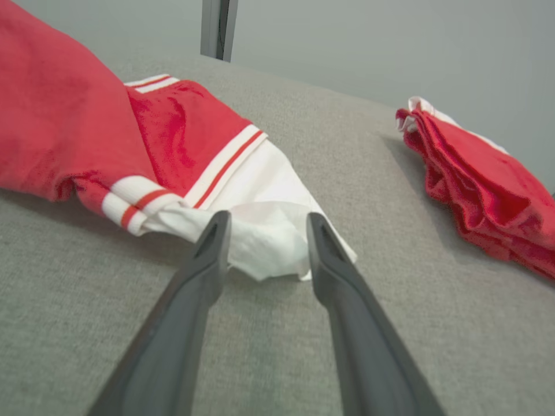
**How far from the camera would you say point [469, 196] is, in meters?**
0.192 meters

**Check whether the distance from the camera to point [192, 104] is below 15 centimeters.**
No

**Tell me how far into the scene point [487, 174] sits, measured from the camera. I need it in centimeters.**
19.0 centimeters

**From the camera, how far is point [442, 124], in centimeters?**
23.9 centimeters

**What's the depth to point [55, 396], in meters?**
0.096 meters

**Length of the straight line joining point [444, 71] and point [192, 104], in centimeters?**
63.3 centimeters

